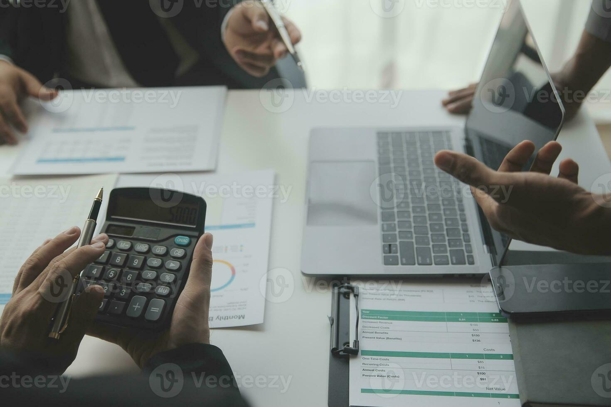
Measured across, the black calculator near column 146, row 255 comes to 98 millimetres.
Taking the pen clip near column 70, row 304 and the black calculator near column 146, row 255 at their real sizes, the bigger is the black calculator.
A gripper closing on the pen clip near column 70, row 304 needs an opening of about 4 millimetres.
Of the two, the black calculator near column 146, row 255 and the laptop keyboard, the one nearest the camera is the black calculator.
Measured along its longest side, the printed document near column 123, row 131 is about 280 millimetres.
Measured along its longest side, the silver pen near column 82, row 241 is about 144 millimetres.
